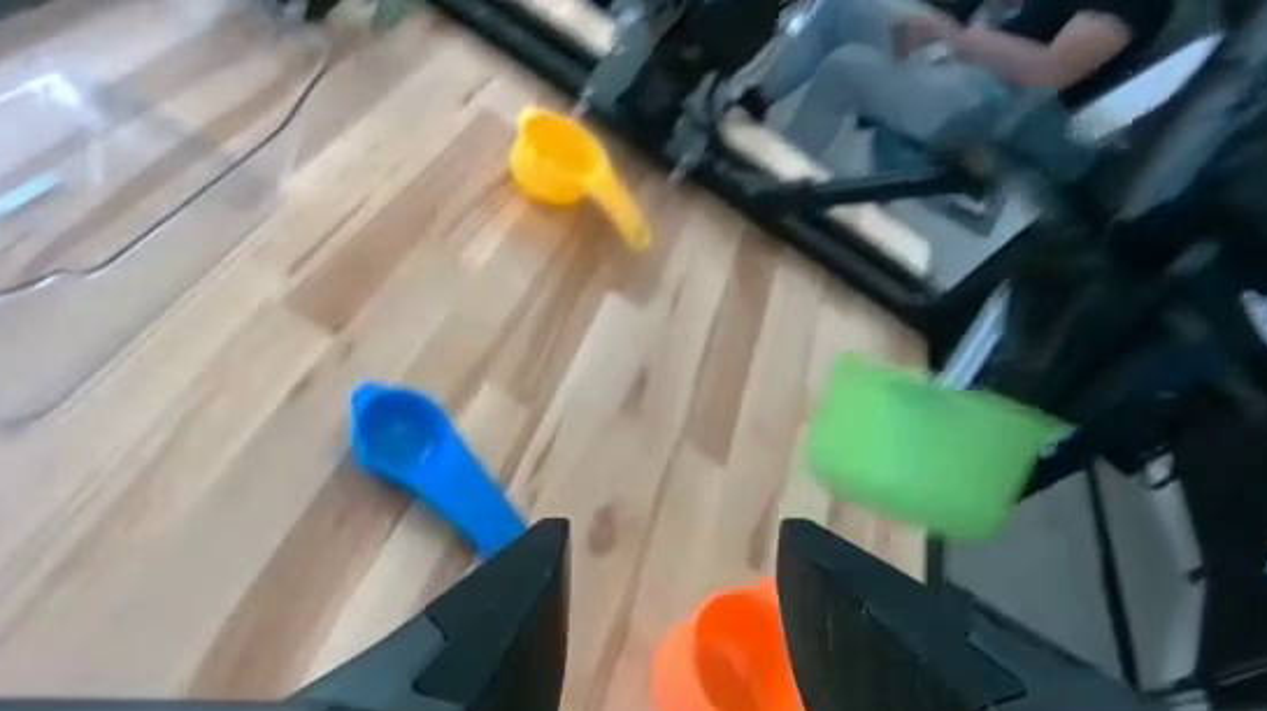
### Tell me how long the green cup is, end to end. I need it in cm. Leave out the unit.
7.2

### Edge to edge, how wide is the green cup? I need it in cm. Leave out the unit.
4.6

